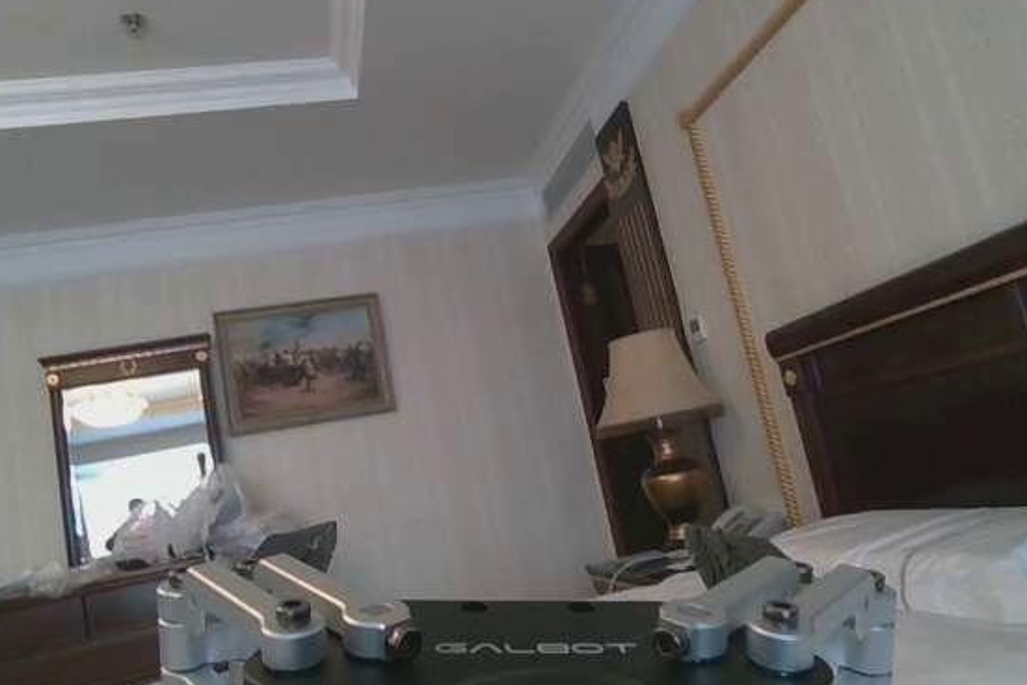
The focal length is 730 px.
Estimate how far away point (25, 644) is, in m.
2.704
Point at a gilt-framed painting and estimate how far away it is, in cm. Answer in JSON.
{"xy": [302, 360], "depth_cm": 358.0}
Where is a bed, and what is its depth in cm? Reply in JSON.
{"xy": [985, 665], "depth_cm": 67.0}
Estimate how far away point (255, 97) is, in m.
2.752
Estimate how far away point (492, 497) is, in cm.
361.9
